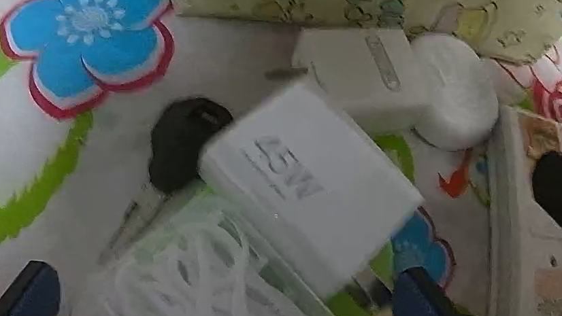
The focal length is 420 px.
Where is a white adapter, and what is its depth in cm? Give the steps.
Location: (294, 164)
Edges: (245, 116), (377, 251)
Span in pixels = √((377 − 245)² + (251 − 116)²) = 189 px
Real span ≈ 5.7 cm
Depth = focal length × real span ÷ span in pixels = 420 × 5.7 ÷ 189 = 12.7 cm
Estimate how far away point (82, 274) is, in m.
0.14
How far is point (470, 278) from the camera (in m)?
0.15
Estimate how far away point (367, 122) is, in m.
0.15
